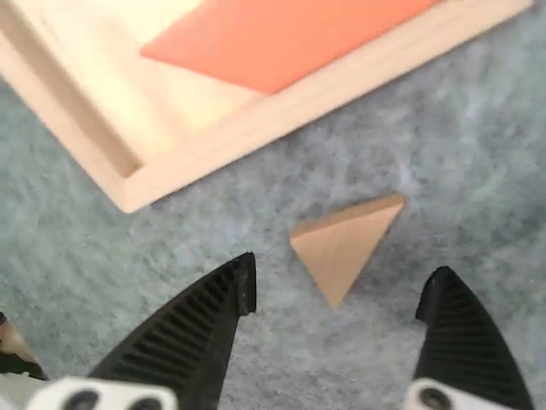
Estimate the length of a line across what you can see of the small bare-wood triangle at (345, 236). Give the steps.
Real size ≈ 2.0 cm
Endpoints: (317, 218), (371, 254)
Size in the image = √((371 − 317)² + (254 − 218)²) = 65 px
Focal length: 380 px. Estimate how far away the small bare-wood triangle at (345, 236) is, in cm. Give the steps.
Depth = focal length × real size / size in the image = 380 × 2.0 / 65 = 11.7 cm
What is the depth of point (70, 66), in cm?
11.0
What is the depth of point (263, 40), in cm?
9.1
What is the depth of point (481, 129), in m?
0.101
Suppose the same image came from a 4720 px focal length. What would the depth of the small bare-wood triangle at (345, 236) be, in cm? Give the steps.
Depth = focal length × real size / size in the image = 4720 × 2.0 / 65 = 145.2 cm
